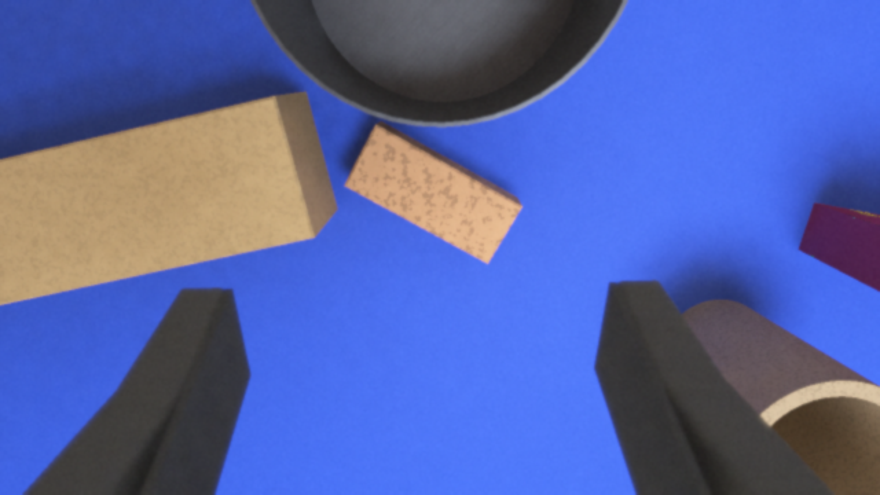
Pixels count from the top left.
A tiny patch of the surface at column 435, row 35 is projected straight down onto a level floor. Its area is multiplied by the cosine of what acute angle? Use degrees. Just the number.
0
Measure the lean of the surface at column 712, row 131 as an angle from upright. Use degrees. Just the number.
90
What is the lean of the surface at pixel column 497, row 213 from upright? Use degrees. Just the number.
90
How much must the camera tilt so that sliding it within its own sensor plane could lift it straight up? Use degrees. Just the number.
75
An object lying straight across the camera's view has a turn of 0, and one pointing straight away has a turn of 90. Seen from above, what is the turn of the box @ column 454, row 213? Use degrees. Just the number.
29
